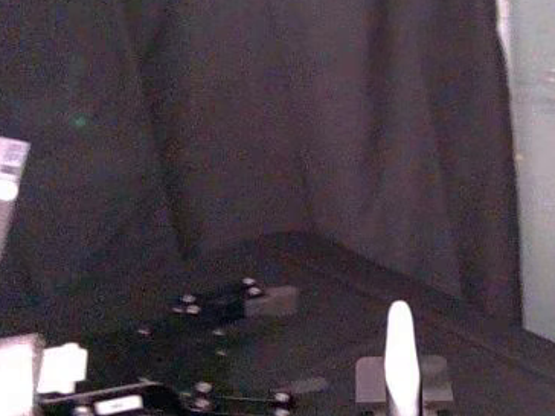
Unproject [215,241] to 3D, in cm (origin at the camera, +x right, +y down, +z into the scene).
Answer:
(-8.5, 4.6, 88.0)

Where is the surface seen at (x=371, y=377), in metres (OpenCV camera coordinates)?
(0.023, 0.041, 0.150)

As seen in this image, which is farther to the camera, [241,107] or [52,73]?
[241,107]

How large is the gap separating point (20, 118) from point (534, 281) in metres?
0.750

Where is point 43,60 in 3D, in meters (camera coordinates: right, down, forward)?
(-0.269, -0.173, 0.724)

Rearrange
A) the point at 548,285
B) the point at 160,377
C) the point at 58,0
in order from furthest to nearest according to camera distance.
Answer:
the point at 548,285 → the point at 58,0 → the point at 160,377

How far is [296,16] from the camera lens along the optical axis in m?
0.799

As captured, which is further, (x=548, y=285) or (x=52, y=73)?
(x=548, y=285)

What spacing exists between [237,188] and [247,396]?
1.748 ft

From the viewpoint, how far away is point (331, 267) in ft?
2.480

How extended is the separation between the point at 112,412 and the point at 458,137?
0.645 meters

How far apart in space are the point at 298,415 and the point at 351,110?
482mm

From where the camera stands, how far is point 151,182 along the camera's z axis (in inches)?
32.17

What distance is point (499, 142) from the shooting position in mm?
827

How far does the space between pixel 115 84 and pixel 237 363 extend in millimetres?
381

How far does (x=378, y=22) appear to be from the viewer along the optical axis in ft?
2.680

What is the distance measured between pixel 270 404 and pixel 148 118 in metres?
0.523

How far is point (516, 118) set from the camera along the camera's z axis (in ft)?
2.781

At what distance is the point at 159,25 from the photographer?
0.762 meters

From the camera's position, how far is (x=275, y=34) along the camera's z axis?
0.803 meters

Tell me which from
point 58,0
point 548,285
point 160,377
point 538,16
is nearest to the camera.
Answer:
point 160,377

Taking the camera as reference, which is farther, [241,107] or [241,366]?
[241,107]

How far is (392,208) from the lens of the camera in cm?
90.2
